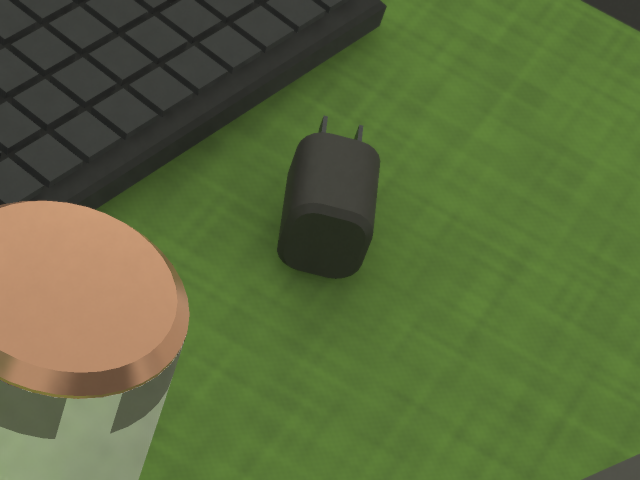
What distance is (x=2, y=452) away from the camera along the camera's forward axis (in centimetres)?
58.5

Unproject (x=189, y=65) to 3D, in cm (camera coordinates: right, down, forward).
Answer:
(-4.5, -6.1, 82.3)

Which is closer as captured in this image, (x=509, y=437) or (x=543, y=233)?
(x=509, y=437)

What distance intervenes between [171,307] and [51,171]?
0.186 metres

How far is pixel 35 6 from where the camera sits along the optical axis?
32.42 inches

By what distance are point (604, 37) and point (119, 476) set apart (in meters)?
0.385

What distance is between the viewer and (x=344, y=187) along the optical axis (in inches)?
30.60

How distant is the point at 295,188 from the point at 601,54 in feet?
0.623

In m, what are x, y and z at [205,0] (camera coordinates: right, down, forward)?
(-0.041, -0.086, 0.850)

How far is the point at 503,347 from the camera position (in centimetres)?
79.1

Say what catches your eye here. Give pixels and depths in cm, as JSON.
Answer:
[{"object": "plug", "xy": [329, 204], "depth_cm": 77.0}]

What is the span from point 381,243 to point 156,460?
134 millimetres

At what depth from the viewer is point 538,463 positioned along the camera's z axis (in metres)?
0.758

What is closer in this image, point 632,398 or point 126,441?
point 126,441

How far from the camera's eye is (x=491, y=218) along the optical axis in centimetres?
83.5

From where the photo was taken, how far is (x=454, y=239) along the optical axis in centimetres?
82.2

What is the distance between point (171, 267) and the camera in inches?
23.85
